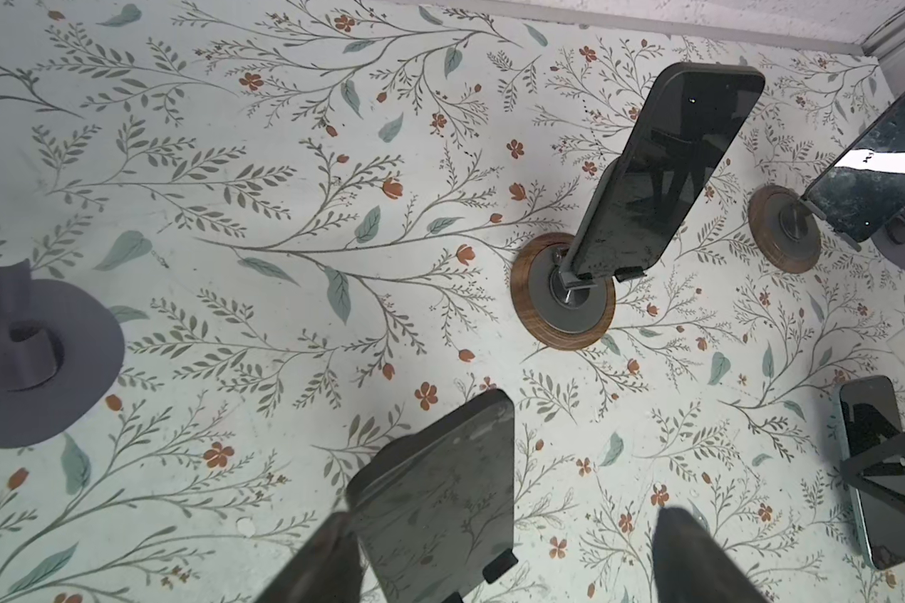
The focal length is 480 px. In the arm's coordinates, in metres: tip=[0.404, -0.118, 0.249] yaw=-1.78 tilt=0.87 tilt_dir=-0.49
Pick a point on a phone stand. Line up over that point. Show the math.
Phone stand: pixel (10, 364)
Going straight down, the gripper lands at: (425, 498)
Gap right in the picture ~ -0.183 m
Gap up in the picture ~ 0.052 m
Picture right, in the arm's axes = (cos(yaw), sin(yaw)) = (cos(-1.78), sin(-1.78)) = (-0.208, -0.978)
Picture up, in the arm's axes = (-sin(yaw), cos(yaw)) = (0.978, -0.208)
Move = gap right * picture right + gap up * picture up = -0.183 * (-0.208, -0.978) + 0.052 * (0.978, -0.208) = (0.089, 0.168) m
Target = tip + move = (0.404, -0.118) + (0.089, 0.168) = (0.493, 0.050) m
Distance to move = sqrt(0.089**2 + 0.168**2) = 0.190 m
Lined up before moving (within 0.02 m)? 0.190 >= 0.02, so no
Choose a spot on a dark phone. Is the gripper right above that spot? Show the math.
Dark phone: pixel (704, 97)
Going straight down, the gripper lands at: (425, 498)
Gap right in the picture ~ 0.128 m
Gap up in the picture ~ 0.177 m
Picture right, in the arm's axes = (cos(yaw), sin(yaw)) = (cos(-1.78), sin(-1.78)) = (-0.208, -0.978)
Picture up, in the arm's axes = (-sin(yaw), cos(yaw)) = (0.978, -0.208)
Move = gap right * picture right + gap up * picture up = 0.128 * (-0.208, -0.978) + 0.177 * (0.978, -0.208) = (0.146, -0.162) m
Target = tip + move = (0.404, -0.118) + (0.146, -0.162) = (0.550, -0.280) m
Distance to move = sqrt(0.146**2 + (-0.162)**2) = 0.218 m
Lined up (within 0.02 m)? 0.218 >= 0.02, so no
